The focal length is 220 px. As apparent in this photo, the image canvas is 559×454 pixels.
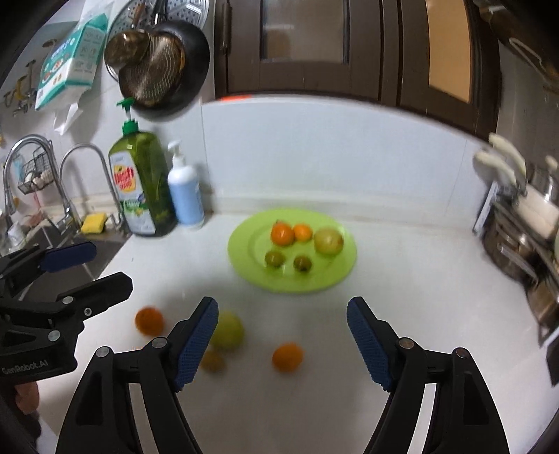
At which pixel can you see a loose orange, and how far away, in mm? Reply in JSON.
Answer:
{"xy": [287, 356], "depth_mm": 205}

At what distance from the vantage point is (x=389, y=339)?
7.5 cm

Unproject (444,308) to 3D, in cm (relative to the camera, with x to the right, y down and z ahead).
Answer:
(26.7, 11.4, 26.6)

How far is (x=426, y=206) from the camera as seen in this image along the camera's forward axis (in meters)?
0.434

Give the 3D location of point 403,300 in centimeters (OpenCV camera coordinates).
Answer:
(18.8, 9.5, 28.9)

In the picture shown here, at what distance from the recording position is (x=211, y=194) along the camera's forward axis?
466 mm

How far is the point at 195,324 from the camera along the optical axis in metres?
0.088

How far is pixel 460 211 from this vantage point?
427mm

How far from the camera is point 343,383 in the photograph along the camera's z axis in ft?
0.652

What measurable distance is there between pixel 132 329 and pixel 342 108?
51.0 cm

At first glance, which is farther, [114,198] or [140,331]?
[114,198]

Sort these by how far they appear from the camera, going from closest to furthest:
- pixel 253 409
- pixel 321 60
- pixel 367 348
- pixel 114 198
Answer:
pixel 367 348, pixel 253 409, pixel 321 60, pixel 114 198

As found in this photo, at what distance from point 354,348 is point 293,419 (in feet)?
0.382

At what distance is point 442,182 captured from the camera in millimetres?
396

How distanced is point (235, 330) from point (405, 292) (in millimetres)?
266

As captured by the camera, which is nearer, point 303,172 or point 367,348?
point 367,348

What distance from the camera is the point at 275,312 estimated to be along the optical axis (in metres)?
0.281

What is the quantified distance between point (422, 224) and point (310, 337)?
40.8cm
